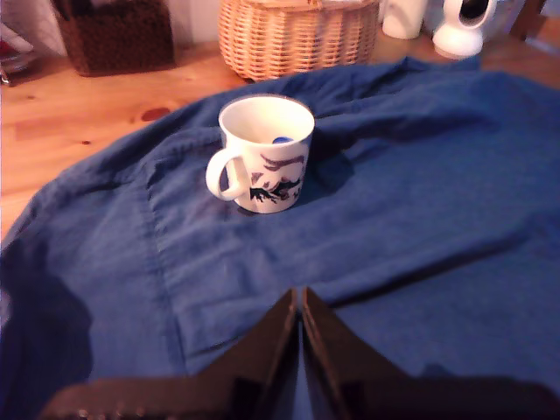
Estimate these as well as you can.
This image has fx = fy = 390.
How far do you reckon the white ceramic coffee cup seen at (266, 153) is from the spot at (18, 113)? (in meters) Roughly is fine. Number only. 0.35
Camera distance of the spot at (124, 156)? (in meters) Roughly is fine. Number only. 0.39
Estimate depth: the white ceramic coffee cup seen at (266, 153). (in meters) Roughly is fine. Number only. 0.32
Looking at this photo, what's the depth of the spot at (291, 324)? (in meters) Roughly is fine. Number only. 0.10
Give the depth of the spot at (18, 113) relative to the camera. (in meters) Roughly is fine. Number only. 0.48
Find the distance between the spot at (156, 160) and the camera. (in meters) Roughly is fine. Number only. 0.38
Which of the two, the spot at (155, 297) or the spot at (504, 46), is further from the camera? spot at (504, 46)
